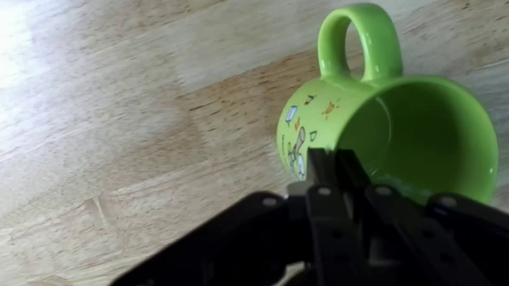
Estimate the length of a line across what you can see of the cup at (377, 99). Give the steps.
True size ≈ 10.2 cm
Edge pixels: (303, 84), (490, 122)
Size in pixels = sqrt((490 - 303)^2 + (122 - 84)^2) = 191 px
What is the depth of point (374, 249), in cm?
11.9
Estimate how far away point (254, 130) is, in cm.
28.8
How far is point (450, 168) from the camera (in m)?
0.210
